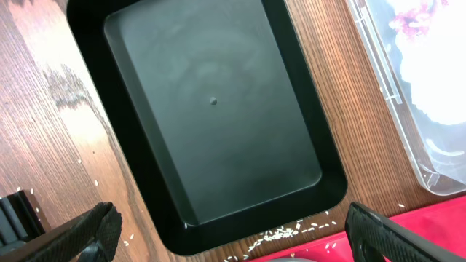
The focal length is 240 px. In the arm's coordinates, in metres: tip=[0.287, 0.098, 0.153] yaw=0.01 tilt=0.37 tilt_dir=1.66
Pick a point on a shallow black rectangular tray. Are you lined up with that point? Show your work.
Shallow black rectangular tray: at (196, 62)
Spot straight below the gripper: (237, 149)
Gap right in the image ≈ -0.045 m
Gap up in the image ≈ 0.093 m
Image right, in the arm's axes = (cos(yaw), sin(yaw)) = (cos(0.01), sin(0.01)) = (1.000, 0.010)
Image up, in the arm's axes = (-sin(yaw), cos(yaw)) = (-0.010, 1.000)
Move = gap right * image right + gap up * image up = -0.045 * (1.000, 0.010) + 0.093 * (-0.010, 1.000) = (-0.046, 0.093) m
New position = tip + move = (0.287, 0.098) + (-0.046, 0.093) = (0.241, 0.191) m
Length of the move = sqrt((-0.046)^2 + 0.093^2) = 0.104 m
Lined up (within 0.02 m)? 0.104 >= 0.02, so no
